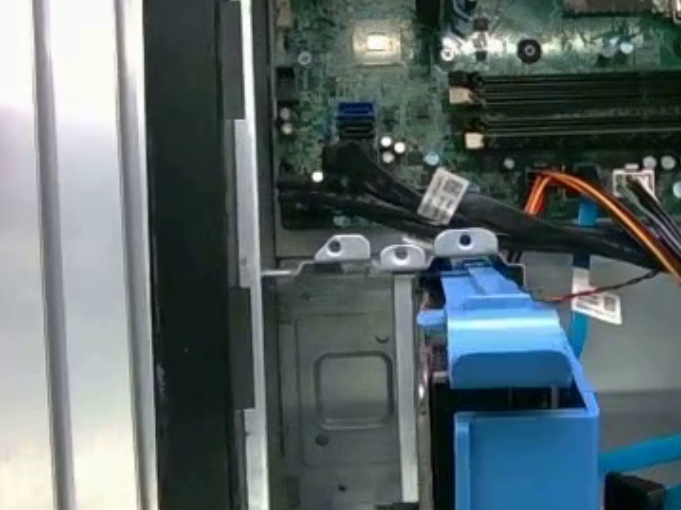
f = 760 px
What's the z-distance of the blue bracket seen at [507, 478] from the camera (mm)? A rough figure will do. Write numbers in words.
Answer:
One hundred five millimetres
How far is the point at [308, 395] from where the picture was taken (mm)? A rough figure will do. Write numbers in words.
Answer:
Three hundred sixty-six millimetres
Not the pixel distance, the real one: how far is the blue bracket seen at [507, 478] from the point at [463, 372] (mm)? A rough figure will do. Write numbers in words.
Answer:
Seventeen millimetres
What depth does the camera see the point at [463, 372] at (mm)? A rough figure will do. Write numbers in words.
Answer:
One hundred five millimetres
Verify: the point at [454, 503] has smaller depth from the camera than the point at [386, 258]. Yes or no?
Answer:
Yes
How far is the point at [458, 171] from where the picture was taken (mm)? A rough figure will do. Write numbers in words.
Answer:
Three hundred forty-seven millimetres
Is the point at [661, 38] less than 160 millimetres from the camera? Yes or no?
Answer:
No
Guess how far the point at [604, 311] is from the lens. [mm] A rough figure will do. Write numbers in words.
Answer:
Two hundred ninety-seven millimetres
